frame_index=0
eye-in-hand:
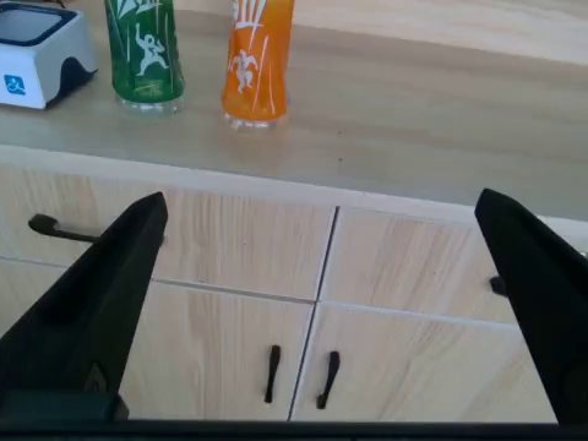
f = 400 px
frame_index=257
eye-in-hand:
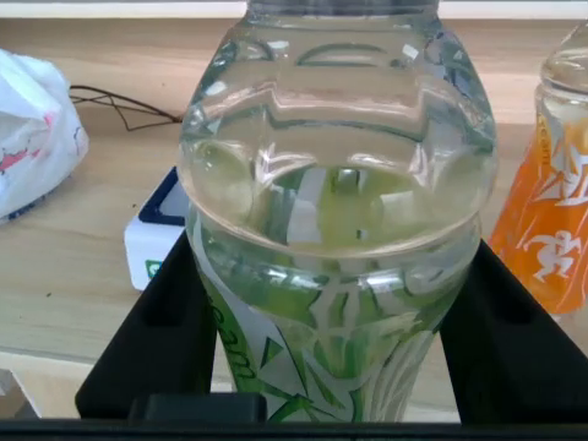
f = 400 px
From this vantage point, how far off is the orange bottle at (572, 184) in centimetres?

22

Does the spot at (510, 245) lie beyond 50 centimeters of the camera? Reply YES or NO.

NO.

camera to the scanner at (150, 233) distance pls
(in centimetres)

29

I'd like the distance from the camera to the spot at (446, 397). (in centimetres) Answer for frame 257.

25

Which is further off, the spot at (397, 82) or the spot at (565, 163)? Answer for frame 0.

spot at (397, 82)

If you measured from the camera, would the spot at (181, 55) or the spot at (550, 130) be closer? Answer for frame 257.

spot at (550, 130)

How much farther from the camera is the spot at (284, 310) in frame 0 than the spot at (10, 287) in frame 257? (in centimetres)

13

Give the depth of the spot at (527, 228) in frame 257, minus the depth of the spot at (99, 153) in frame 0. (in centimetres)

-11

